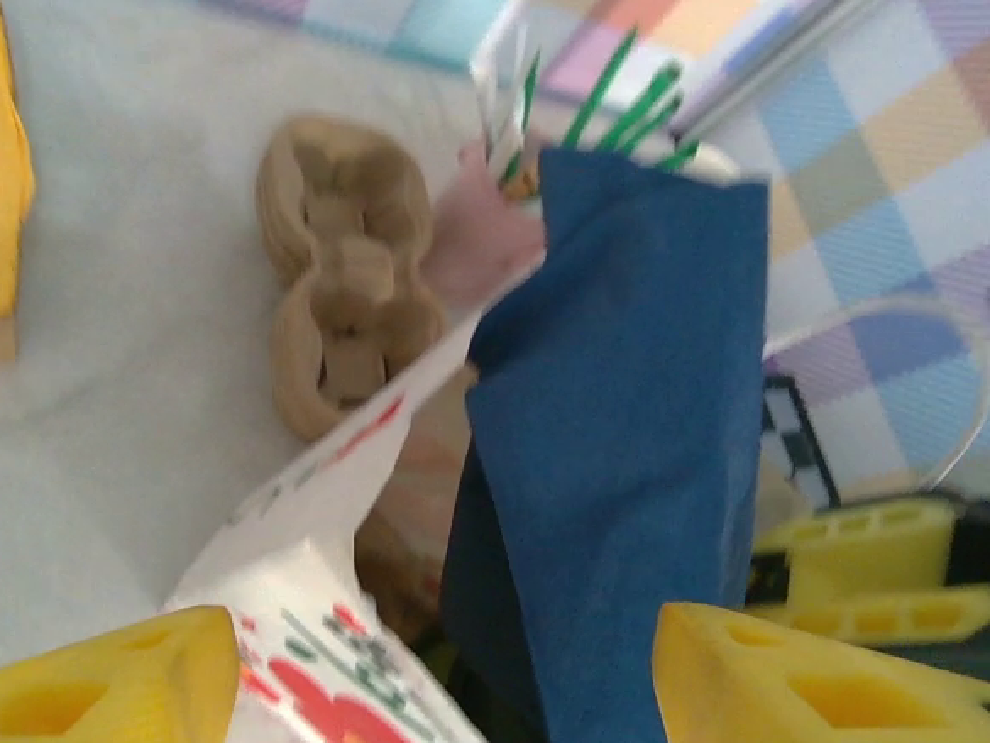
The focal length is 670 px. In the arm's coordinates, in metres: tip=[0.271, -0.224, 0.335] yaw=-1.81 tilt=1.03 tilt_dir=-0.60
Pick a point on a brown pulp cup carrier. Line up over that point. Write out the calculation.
Brown pulp cup carrier: pixel (339, 293)
Spot straight below the gripper: (120, 705)
Gap right in the picture ≈ 0.066 m
Gap up in the picture ≈ 0.222 m
Picture right, in the arm's axes = (cos(yaw), sin(yaw)) = (cos(-1.81), sin(-1.81)) = (-0.237, -0.972)
Picture up, in the arm's axes = (-sin(yaw), cos(yaw)) = (0.972, -0.237)
Move = gap right × picture right + gap up × picture up = 0.066 × (-0.237, -0.972) + 0.222 × (0.972, -0.237) = (0.200, -0.117) m
Goal = tip + move = (0.271, -0.224) + (0.200, -0.117) = (0.471, -0.341) m
Length of the move = √(0.200² + (-0.117)²) = 0.232 m
Lined up before moving (within 0.02 m)? 0.232 ≥ 0.02, so no
